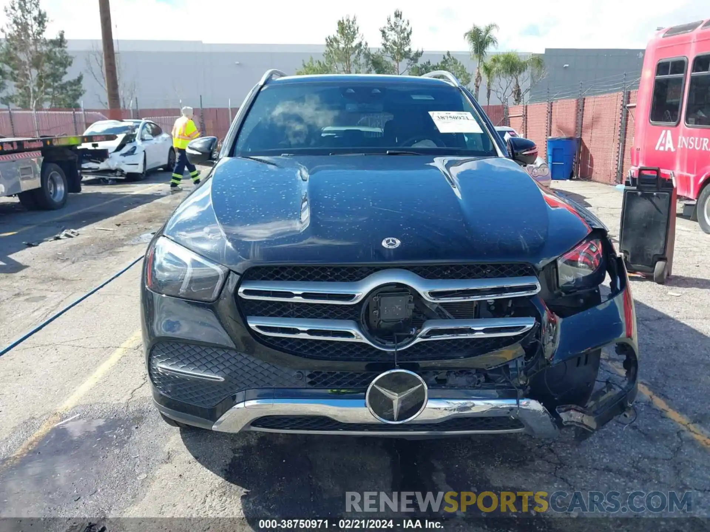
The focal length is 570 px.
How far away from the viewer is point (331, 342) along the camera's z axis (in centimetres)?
219

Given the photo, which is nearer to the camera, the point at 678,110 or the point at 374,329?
the point at 374,329

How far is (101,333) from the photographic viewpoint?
181 inches

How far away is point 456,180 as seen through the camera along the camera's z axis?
2.77 meters

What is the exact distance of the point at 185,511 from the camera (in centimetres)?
246

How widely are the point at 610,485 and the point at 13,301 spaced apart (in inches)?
209

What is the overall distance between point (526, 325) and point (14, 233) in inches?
342

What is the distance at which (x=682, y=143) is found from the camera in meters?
9.03

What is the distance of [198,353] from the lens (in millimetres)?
2205

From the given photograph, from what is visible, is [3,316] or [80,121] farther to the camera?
[80,121]

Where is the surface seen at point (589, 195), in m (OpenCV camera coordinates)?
(4.91, -1.47, 12.01)

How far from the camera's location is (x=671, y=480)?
264cm

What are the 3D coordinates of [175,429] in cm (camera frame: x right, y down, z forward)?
(-98, 89, 312)

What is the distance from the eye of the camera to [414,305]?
7.20ft

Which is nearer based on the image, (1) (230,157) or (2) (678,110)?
(1) (230,157)

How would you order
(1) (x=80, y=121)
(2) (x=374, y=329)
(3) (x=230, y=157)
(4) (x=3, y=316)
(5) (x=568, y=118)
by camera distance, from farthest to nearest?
(1) (x=80, y=121), (5) (x=568, y=118), (4) (x=3, y=316), (3) (x=230, y=157), (2) (x=374, y=329)

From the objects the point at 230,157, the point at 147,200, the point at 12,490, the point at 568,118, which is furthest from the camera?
the point at 568,118

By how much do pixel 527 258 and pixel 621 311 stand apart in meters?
0.52

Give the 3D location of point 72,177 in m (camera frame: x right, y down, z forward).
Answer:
(-5.68, -1.78, 11.55)

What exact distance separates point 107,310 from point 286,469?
3.11 meters

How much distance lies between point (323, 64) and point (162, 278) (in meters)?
37.9

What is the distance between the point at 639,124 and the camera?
10.1 m

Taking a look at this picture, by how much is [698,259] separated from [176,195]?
33.3ft
